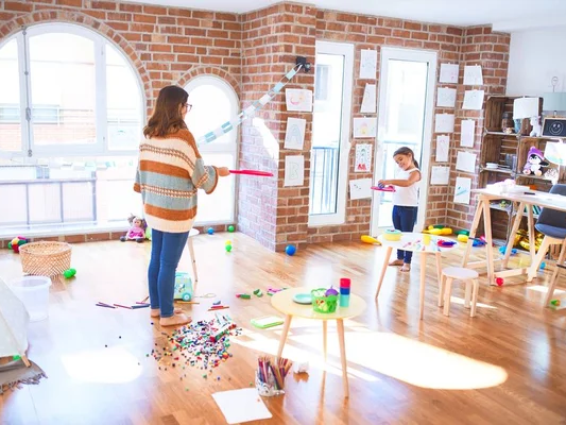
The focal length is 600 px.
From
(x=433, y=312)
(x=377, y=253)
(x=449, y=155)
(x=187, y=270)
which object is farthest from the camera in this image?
(x=449, y=155)

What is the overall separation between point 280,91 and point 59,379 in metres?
3.40

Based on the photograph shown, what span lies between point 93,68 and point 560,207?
4.18 metres

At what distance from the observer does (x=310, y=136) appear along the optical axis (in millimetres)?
5792

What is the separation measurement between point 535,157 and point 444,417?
12.5ft

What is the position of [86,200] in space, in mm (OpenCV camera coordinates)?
(-1949, -121, 6001)

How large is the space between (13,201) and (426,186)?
4.33 metres

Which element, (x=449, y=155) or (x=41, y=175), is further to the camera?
(x=449, y=155)

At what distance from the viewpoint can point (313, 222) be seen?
621 cm

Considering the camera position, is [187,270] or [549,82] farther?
[549,82]

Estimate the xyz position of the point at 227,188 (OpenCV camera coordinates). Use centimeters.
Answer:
(-60, -26, 656)

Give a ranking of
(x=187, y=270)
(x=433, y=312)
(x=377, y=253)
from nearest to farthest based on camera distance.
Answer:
(x=433, y=312), (x=187, y=270), (x=377, y=253)

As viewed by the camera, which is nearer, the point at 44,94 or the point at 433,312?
the point at 433,312

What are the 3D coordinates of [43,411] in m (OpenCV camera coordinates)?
(-1.07, 0.89, 2.70)

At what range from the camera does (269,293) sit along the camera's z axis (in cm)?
445

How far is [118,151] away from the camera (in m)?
5.88

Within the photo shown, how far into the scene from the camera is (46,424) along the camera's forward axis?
260 cm

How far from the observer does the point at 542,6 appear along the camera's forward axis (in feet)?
17.3

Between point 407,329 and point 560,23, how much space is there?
12.1 feet

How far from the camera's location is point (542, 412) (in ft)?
9.48

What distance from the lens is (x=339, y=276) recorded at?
498 centimetres

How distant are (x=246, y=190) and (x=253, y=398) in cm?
363

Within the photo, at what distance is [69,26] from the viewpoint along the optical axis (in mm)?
5415
